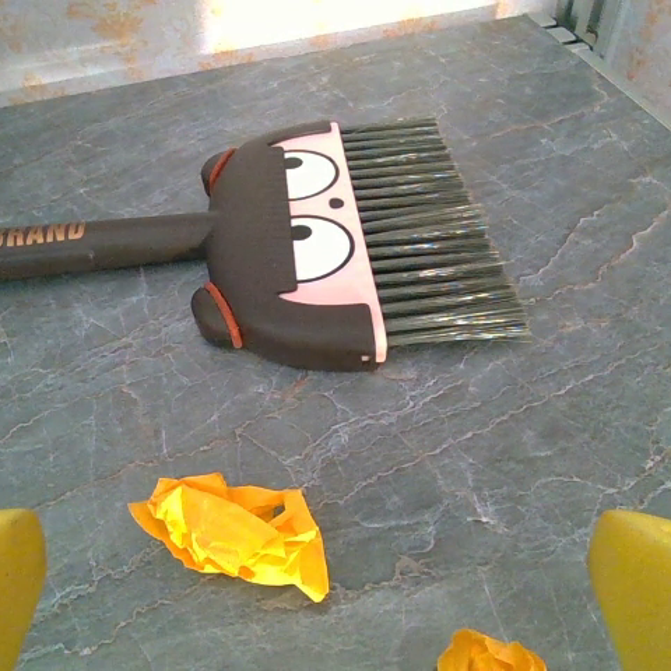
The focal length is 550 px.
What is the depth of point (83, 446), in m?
0.189
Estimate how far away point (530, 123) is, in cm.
29.6
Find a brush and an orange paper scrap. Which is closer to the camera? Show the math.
Brush: at (343, 241), depth ≈ 22.1 cm
Orange paper scrap: at (218, 527), depth ≈ 14.3 cm
Comparison: 14.3 < 22.1
Closer: orange paper scrap
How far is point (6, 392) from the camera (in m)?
0.207
